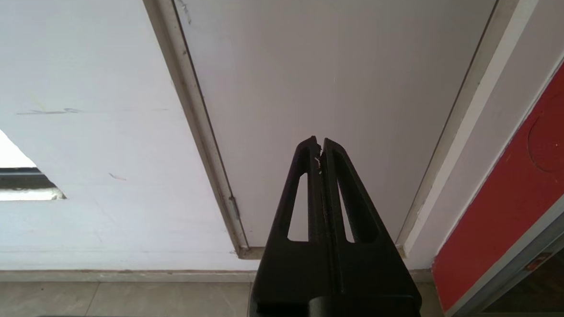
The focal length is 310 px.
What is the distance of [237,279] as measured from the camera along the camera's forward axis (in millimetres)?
1166

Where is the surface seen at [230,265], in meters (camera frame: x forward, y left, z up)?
(1.115, 0.182, -0.382)

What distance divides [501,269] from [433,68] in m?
0.47

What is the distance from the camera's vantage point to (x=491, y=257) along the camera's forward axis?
0.68 meters

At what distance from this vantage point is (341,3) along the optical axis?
0.48 m

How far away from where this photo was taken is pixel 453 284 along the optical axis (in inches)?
34.10

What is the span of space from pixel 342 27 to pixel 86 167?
0.65 metres

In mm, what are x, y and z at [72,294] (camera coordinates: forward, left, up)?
(1206, 799, -520)

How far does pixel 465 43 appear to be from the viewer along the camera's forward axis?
0.52m

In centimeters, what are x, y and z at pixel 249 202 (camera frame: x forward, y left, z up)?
(88.5, 9.2, -12.5)

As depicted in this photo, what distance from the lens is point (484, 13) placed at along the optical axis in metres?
0.48

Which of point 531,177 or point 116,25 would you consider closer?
point 116,25

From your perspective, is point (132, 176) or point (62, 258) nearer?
point (132, 176)

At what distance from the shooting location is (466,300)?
0.80 m

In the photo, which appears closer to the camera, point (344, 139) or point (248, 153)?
point (344, 139)

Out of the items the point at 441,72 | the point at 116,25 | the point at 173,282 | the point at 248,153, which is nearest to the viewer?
the point at 116,25

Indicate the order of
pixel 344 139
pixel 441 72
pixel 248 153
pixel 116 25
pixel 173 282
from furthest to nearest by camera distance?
pixel 173 282
pixel 248 153
pixel 344 139
pixel 441 72
pixel 116 25

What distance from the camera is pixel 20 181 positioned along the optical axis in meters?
0.87

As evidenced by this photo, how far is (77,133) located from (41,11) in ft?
0.84

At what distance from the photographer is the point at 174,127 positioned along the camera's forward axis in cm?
64.3

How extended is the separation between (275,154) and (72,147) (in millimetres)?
447

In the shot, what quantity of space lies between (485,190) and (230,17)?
66.2cm

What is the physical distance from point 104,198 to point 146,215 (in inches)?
4.54
